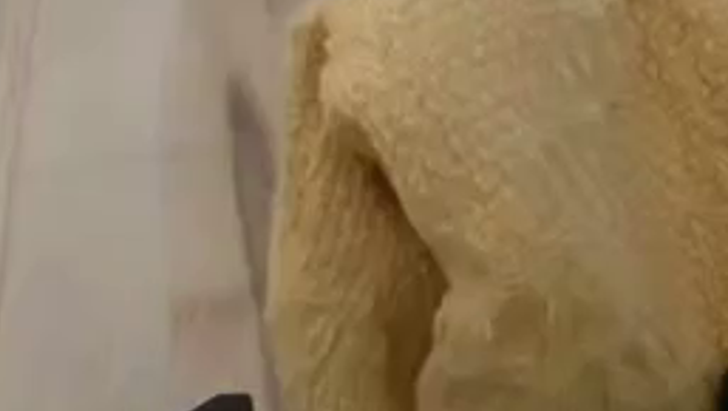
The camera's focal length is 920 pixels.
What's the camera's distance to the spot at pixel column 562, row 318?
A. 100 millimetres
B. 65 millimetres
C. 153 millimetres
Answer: A
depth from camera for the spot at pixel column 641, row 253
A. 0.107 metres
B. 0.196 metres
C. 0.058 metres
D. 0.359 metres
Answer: A
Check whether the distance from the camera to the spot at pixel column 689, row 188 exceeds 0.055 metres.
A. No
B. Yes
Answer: B
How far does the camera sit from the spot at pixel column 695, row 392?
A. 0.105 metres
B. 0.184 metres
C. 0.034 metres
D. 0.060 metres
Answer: A
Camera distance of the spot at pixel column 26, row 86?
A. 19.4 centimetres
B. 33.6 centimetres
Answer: A
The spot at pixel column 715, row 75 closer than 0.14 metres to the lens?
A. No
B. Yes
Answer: B
